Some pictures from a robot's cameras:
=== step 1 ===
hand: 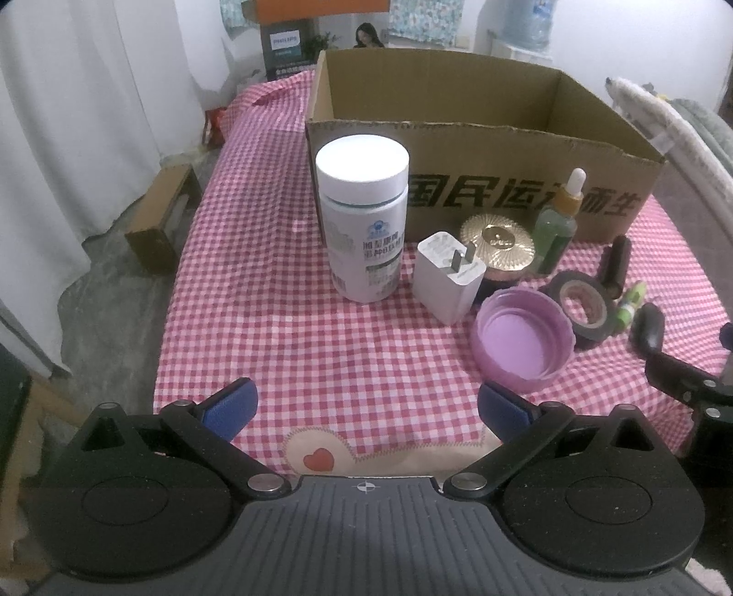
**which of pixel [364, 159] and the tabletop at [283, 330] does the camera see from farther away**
the tabletop at [283, 330]

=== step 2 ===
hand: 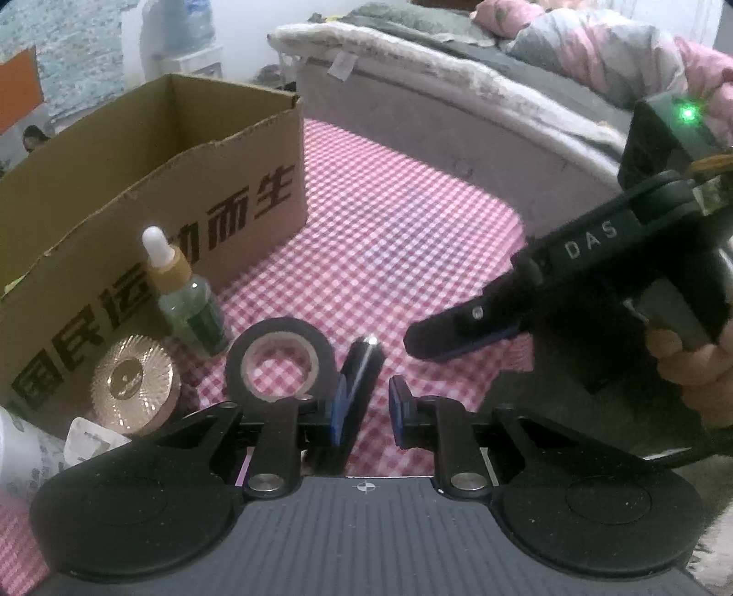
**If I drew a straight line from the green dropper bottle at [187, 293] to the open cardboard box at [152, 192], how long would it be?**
5.4 cm

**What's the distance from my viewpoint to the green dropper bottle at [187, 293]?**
15.5 cm

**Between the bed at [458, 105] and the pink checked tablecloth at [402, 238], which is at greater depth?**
the bed

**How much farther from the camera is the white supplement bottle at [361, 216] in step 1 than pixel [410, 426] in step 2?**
8.0 cm

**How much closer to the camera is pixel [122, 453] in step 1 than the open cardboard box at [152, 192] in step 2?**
8.0 cm

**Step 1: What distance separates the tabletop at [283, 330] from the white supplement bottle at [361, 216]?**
9.9 cm

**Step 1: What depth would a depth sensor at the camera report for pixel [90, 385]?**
66.1 cm

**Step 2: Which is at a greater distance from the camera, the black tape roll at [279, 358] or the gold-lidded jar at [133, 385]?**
the black tape roll

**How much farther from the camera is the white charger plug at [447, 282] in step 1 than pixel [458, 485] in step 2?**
14.2 cm

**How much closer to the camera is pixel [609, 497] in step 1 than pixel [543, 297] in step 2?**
5.8 cm

